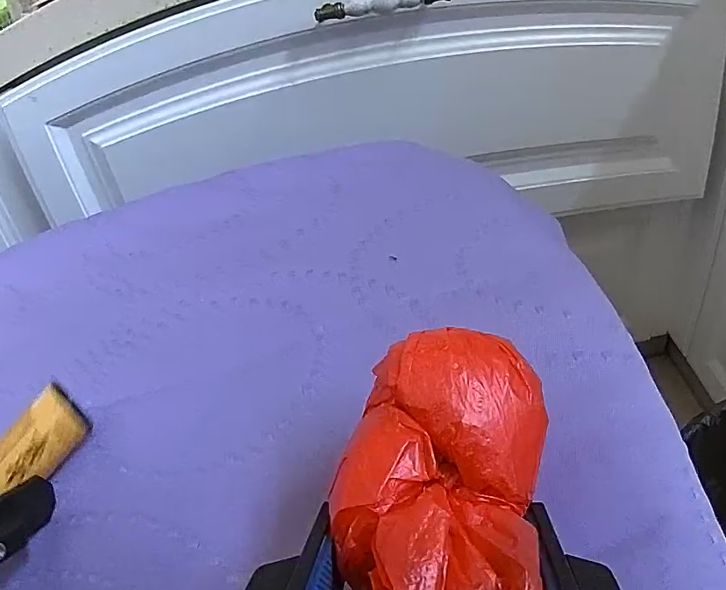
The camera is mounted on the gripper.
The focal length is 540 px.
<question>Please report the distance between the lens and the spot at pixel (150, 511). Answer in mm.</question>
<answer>149 mm from the camera.</answer>
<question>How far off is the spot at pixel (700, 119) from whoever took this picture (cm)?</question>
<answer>About 53.1 cm.</answer>
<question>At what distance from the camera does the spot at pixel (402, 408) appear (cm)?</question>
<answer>Its depth is about 10.7 cm.</answer>
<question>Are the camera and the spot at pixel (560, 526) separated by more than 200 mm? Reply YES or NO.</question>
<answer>NO</answer>
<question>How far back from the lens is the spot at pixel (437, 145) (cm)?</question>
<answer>Close to 53.5 cm.</answer>
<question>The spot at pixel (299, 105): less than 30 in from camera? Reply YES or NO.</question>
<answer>YES</answer>
